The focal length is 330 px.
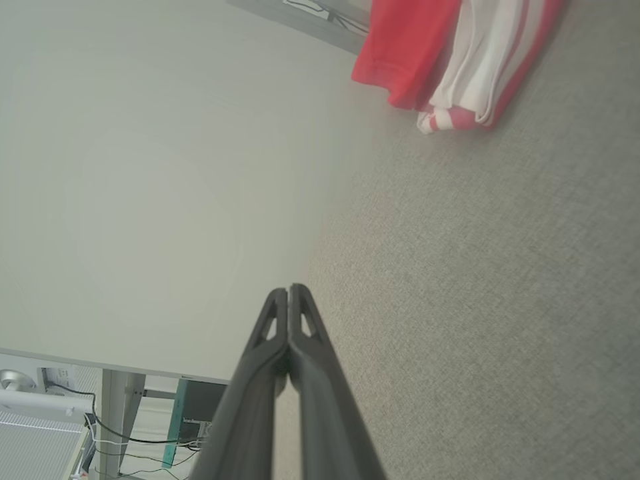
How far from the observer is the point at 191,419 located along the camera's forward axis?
1361 mm

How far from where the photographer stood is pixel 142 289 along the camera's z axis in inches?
31.02

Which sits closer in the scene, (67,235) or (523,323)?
(523,323)

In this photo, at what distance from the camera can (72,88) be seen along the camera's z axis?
1.931ft

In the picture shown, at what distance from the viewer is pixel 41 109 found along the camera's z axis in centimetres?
59.0

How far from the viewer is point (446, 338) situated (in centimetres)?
18.8

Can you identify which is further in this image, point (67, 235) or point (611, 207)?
point (67, 235)

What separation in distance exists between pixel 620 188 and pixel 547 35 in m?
0.10

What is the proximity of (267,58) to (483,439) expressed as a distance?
26.07 inches

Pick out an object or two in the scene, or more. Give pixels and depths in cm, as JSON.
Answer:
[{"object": "garment", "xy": [446, 56], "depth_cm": 19.9}]

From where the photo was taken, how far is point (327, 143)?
70.7cm

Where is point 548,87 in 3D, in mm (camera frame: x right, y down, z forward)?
(112, -75, 176)

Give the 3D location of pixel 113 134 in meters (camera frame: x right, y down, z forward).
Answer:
(-0.415, -0.214, 0.635)

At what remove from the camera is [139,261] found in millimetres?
755

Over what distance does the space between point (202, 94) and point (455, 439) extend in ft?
2.21

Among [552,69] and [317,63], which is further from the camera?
[317,63]

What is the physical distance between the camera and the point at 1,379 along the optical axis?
959 mm

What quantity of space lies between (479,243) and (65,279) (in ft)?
2.98
